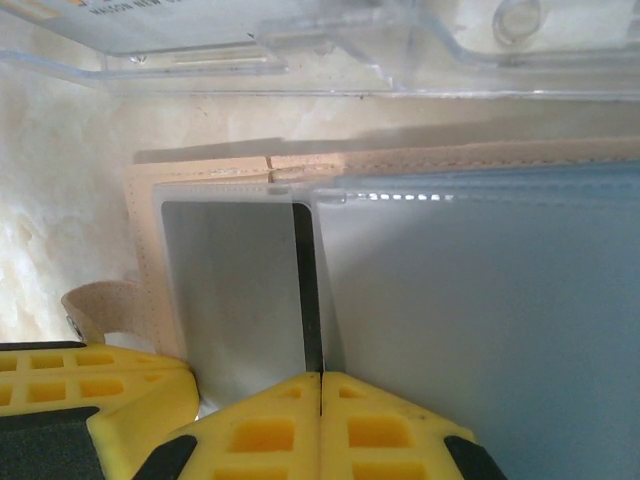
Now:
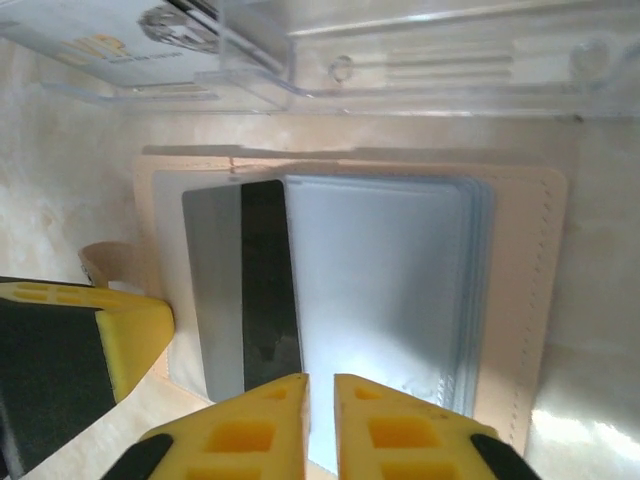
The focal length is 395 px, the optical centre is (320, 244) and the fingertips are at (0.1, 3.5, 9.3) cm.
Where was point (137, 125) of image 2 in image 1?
[139, 112]
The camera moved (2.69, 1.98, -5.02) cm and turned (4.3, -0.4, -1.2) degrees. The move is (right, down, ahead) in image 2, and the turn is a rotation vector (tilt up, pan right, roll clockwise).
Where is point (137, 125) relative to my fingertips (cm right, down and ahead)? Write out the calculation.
In image 1: (139, 112)
Lens distortion: small
Without the rotation = (139, 112) rotated by (-4.3, 0.4, 1.2) degrees = (149, 141)
Disparity in y = 141 - 125 = 16 px
Pixels from centre = 141 - 244 = -103 px
Depth = (focal length * move down - pixels from centre * move ahead) / disparity = (395 * 1.98 - (-103) * (-5.02)) / 16 = (782.1 - 517.06) / 16 = 265.04 / 16 = 16.6 cm
Right of the camera = (x - centre x) * depth / focal length = (137 - 320) * 16.6 / 395 = -7.7 cm
Down from the camera = (y - centre y) * depth / focal length = (125 - 244) * 16.6 / 395 = -5.0 cm
From the fingertips = (right, down, depth) - fingertips = (-7.7, -5.0, 16.6) - (0.1, 3.5, 9.3) = (-7.8, -8.5, 7.3) cm
Between the fingers? no
